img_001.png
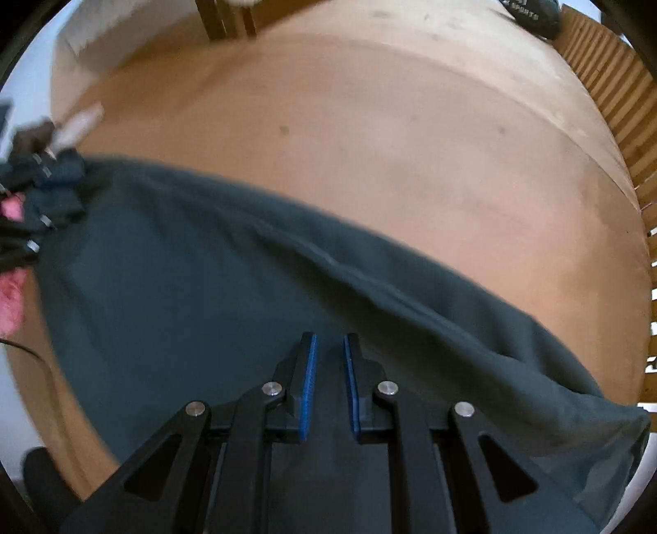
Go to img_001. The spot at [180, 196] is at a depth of 17 centimeters.
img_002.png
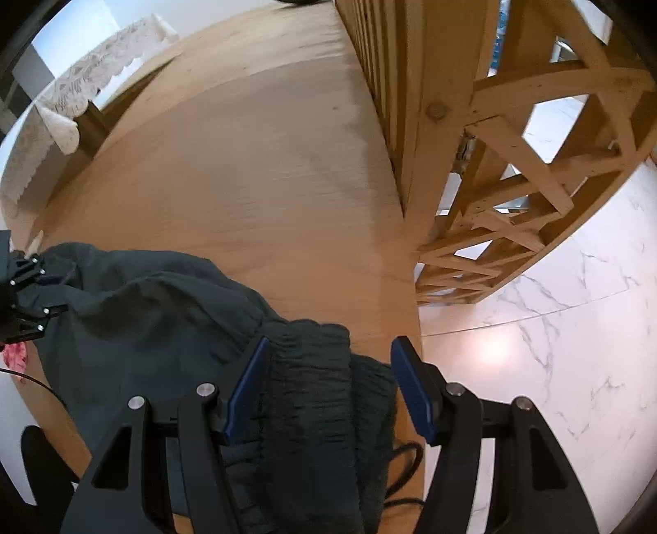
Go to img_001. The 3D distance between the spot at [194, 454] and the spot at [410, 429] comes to 7 centimeters.
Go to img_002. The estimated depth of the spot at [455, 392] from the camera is 7 centimeters.
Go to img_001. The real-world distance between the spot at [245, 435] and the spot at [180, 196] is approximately 18 centimeters.
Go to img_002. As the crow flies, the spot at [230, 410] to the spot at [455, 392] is 7 centimeters.
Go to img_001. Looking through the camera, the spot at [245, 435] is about 6 centimeters away.
